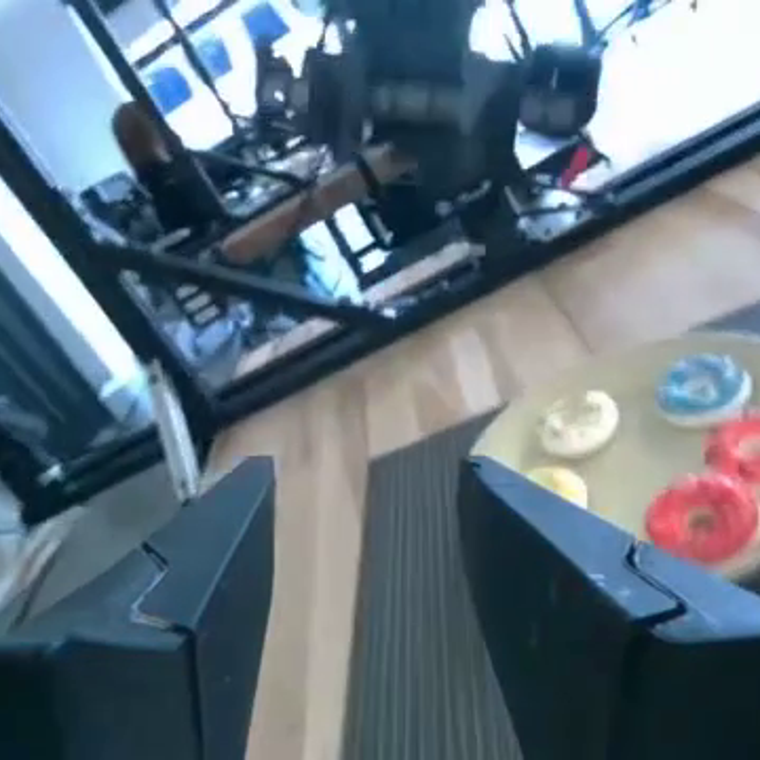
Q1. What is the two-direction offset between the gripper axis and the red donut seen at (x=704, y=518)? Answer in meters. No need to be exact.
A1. Right by 0.16 meters, then down by 0.11 meters

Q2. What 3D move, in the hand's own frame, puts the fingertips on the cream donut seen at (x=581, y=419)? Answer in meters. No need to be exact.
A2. Right by 0.15 meters, then down by 0.11 meters, then forward by 0.28 meters

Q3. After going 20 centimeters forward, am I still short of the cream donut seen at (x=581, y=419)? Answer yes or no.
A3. Yes

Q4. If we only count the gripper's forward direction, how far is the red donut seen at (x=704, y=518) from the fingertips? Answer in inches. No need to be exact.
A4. Approx. 7 inches

